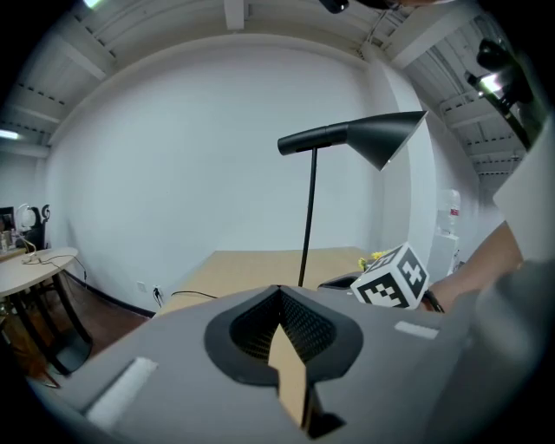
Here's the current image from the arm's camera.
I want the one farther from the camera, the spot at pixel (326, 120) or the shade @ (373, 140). the spot at pixel (326, 120)
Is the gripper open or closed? Unclear from this view
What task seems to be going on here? Handling or adjusting a desk lamp
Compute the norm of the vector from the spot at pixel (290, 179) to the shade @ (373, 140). ~650 mm
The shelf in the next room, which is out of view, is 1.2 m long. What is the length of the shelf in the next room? 1.2 m
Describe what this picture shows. A wide-angle view past a grey gripper shows a black lamp by a wooden table in a white-walled room, with a person's arm and a cube printed with black-and-white markers on the right.
